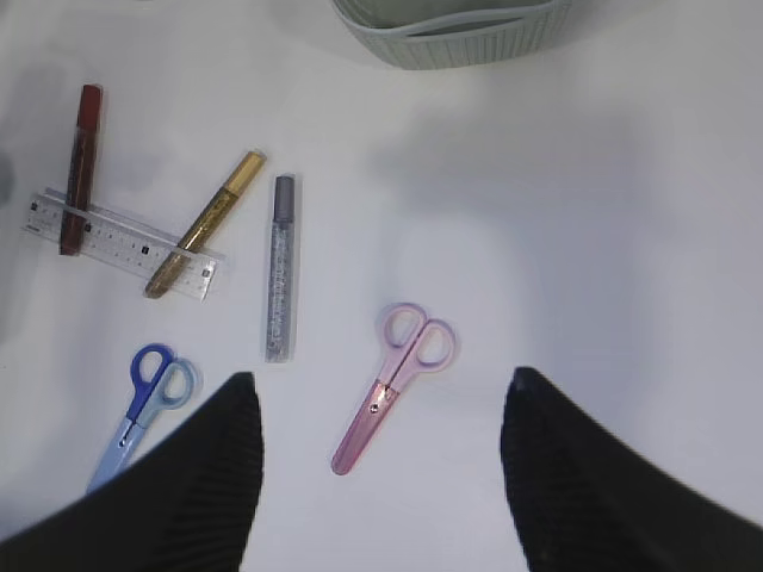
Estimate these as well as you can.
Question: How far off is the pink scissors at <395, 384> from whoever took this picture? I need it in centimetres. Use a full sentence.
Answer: The pink scissors at <395, 384> appear at a camera distance of 38.7 cm.

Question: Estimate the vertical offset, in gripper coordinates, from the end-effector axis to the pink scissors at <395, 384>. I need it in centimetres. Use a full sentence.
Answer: In the gripper's frame, the vertical correction needed to align with the pink scissors at <395, 384> is 16.0 cm down.

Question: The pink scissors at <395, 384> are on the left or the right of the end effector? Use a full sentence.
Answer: To reach the pink scissors at <395, 384>, the hand has to go right.

